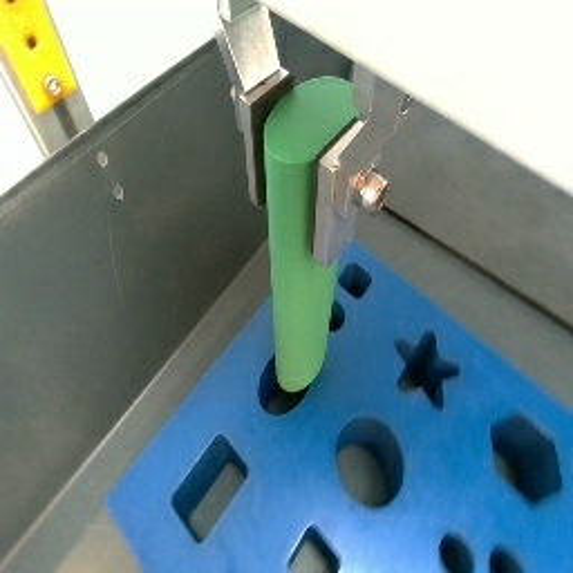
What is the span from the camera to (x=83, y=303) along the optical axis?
24.3 cm

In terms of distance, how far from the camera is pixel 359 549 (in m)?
0.20

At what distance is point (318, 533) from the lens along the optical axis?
0.670 ft

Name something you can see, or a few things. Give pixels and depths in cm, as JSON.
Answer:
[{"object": "blue block", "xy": [446, 482], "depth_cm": 21.4}]

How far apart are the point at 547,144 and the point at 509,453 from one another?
0.838 feet

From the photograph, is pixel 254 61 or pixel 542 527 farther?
pixel 542 527

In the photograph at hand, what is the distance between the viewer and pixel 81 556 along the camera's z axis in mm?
244

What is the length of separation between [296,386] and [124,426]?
15.4cm

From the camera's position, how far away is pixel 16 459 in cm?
23.3

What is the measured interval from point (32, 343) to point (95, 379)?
5.1 cm

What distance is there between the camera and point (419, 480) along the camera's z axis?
215 mm

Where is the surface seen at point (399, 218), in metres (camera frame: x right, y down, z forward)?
(0.131, -0.056, 0.382)

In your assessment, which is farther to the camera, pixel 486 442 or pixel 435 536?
pixel 486 442

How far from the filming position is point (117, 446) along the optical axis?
27.7 centimetres

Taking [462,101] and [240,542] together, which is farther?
[240,542]

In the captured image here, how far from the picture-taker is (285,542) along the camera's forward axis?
0.660 feet

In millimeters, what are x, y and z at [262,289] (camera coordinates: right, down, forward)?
(-17, 3, 344)

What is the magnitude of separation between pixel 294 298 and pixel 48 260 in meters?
0.16
